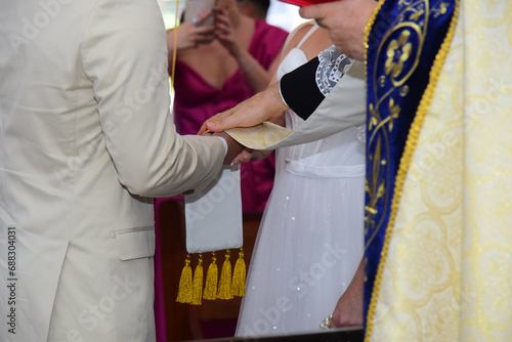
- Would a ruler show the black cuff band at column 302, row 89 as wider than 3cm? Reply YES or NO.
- YES
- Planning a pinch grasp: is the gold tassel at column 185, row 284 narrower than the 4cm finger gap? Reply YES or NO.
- YES
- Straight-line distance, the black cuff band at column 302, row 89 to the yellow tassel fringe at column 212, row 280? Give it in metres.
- 0.427m
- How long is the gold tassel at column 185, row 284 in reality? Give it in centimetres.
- 9.5cm
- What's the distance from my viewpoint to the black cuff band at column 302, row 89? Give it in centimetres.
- 173.0cm
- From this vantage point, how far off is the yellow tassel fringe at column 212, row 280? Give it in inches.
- 73.6in
